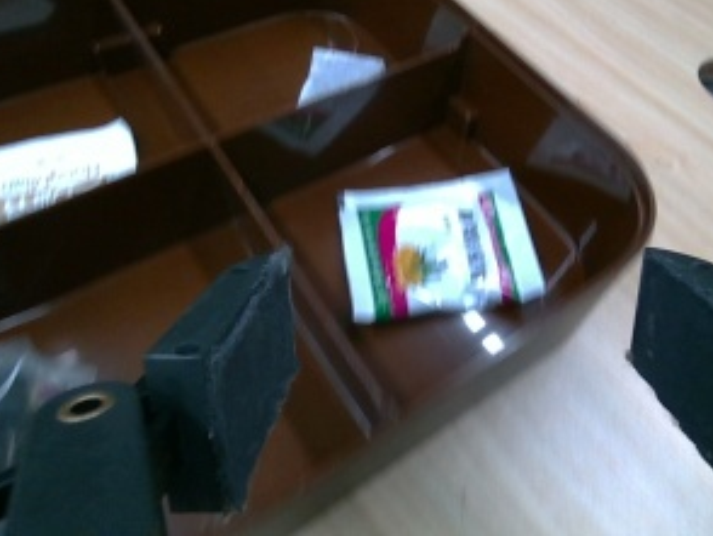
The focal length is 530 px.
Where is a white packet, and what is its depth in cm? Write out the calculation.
Pixel: (435, 238)
Edges: (345, 260), (527, 234)
Size in the image = sqrt((527 - 345)^2 + (260 - 234)^2) = 184 px
True size ≈ 7.9 cm
Distance = focal length * true size / size in the image = 530 * 7.9 / 184 = 22.8 cm
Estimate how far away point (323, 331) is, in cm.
17.0
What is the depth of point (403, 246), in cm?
22.4
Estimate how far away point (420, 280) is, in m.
0.216
